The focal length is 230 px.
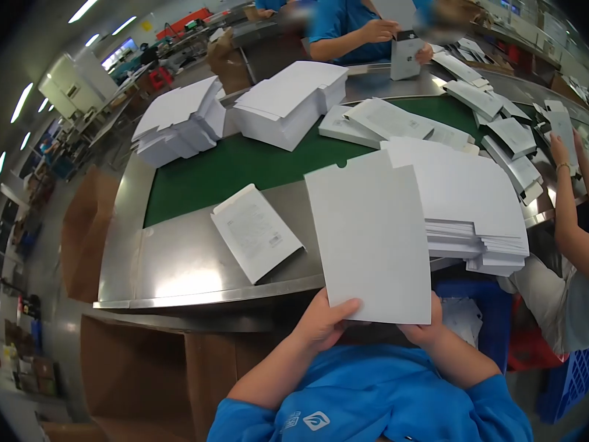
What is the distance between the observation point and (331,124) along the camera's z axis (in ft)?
1.76

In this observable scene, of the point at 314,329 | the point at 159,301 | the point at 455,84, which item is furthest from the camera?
the point at 455,84

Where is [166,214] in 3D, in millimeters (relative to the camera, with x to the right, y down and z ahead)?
(-368, -25, 577)

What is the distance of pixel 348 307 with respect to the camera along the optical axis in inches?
10.26

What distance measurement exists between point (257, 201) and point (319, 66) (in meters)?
0.44

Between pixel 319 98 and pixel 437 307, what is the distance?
0.57m

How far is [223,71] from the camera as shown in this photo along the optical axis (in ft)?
5.33

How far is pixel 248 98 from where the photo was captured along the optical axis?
22.36 inches

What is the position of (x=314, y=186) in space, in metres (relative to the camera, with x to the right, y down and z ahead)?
(0.025, -0.044, 0.282)

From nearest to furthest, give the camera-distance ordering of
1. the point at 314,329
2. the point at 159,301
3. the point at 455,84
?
the point at 314,329
the point at 159,301
the point at 455,84

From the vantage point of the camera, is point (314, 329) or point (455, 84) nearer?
point (314, 329)

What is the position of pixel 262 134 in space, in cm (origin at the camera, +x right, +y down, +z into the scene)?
(-8.6, -23.3, 57.1)

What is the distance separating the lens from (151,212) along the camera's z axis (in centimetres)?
59.8

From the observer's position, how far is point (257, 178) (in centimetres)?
56.0

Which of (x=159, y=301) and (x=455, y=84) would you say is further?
(x=455, y=84)

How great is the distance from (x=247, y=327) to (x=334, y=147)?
60.08 inches

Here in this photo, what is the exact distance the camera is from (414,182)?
0.20m

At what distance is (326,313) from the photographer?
279 millimetres

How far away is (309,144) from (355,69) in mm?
568

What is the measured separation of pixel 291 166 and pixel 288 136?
0.249 feet

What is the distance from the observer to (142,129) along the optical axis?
539 mm

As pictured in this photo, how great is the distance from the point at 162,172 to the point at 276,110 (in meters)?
0.45
